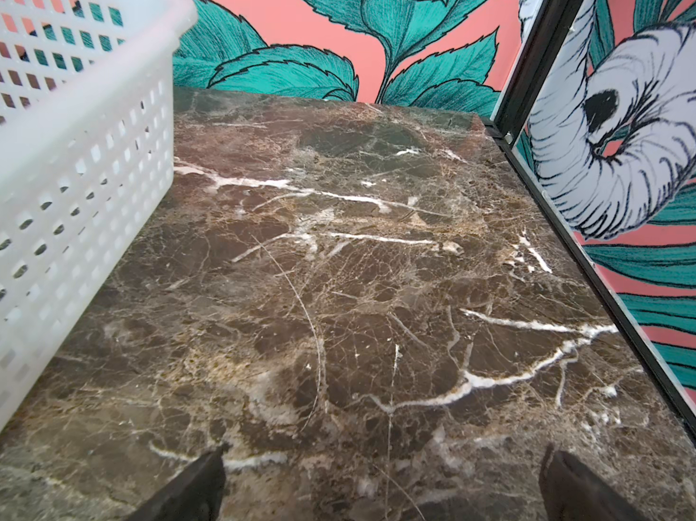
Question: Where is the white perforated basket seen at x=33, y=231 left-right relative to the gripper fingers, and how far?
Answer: 13.4 cm to the left

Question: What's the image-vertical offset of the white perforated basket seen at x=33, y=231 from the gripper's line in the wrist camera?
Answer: 5.0 cm up

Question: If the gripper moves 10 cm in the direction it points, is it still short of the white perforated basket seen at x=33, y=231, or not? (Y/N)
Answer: N

